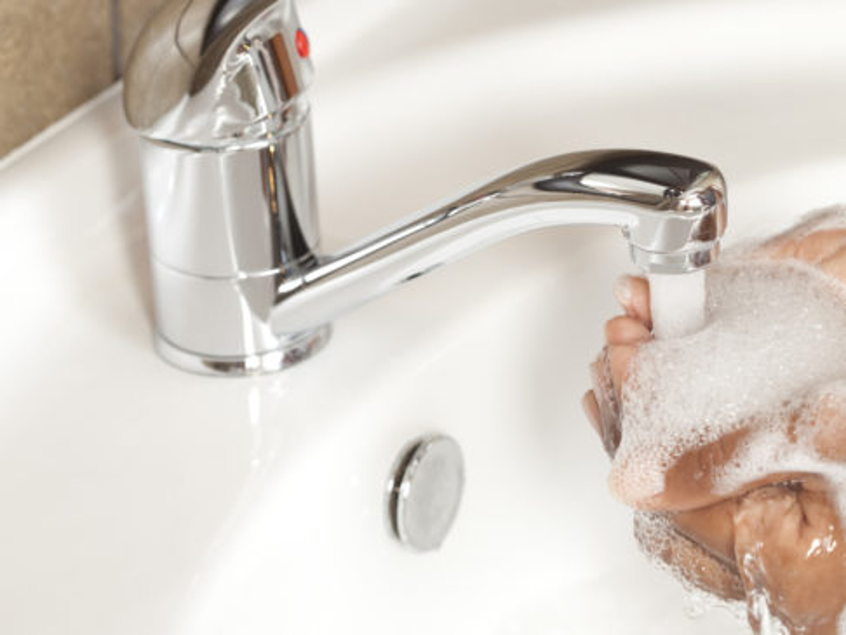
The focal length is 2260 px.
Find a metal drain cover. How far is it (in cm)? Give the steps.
Location: (425, 491)
Opposite edges: (413, 550), (437, 435)
Span in the image = sqrt((437 - 413)^2 + (550 - 435)^2) = 117 px
Actual span ≈ 3.6 cm
Depth = focal length * actual span / span in the image = 2260 * 3.6 / 117 = 69.5 cm
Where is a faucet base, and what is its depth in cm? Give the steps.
Location: (246, 362)
Opposite edges: (159, 355), (326, 343)
Span in the image = sqrt((326 - 159)^2 + (355 - 343)^2) = 167 px
Actual span ≈ 4.9 cm
Depth = focal length * actual span / span in the image = 2260 * 4.9 / 167 = 66.3 cm
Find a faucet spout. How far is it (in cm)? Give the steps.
Location: (517, 206)
Opposite edges: (281, 282), (723, 181)
Span in the image = sqrt((723 - 281)^2 + (282 - 181)^2) = 453 px
Actual span ≈ 11.9 cm
Depth = focal length * actual span / span in the image = 2260 * 11.9 / 453 = 59.4 cm
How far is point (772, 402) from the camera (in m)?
0.654
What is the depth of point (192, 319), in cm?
64.2
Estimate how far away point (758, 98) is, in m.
0.802
